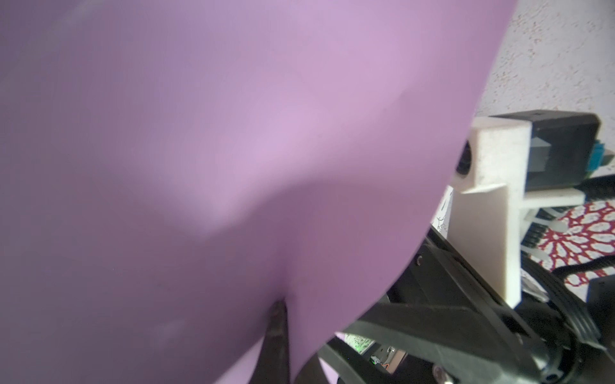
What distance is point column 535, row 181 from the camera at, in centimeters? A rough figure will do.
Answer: 8 cm
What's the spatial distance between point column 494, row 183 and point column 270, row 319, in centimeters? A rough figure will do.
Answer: 10 cm
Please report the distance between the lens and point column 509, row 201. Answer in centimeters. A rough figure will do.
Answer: 8 cm
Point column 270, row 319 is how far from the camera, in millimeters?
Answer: 81 mm
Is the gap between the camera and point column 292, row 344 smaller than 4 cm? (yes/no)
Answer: no
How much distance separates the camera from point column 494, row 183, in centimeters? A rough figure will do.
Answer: 8 cm
